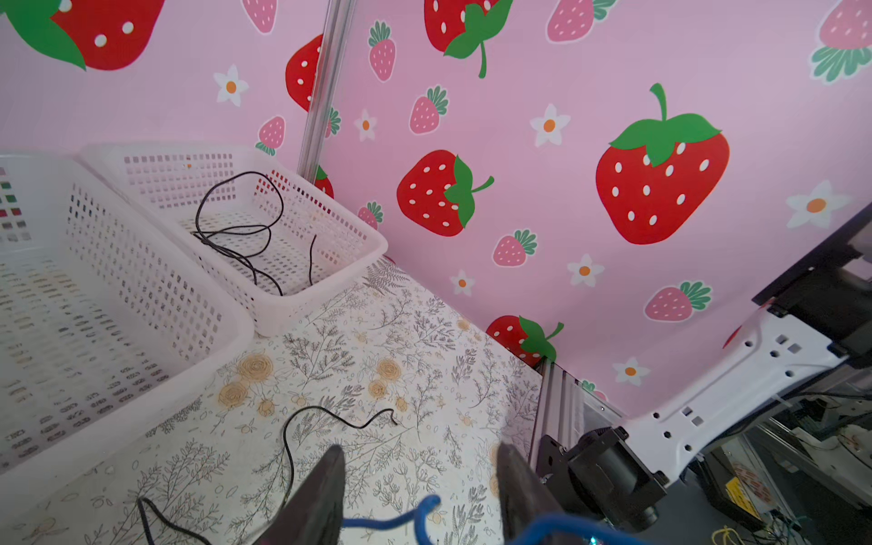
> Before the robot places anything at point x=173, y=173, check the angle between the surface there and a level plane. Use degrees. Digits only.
77
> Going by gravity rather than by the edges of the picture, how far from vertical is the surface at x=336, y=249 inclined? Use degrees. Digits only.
13
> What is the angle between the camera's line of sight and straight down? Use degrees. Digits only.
62
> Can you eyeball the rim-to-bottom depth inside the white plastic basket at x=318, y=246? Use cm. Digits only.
9.9
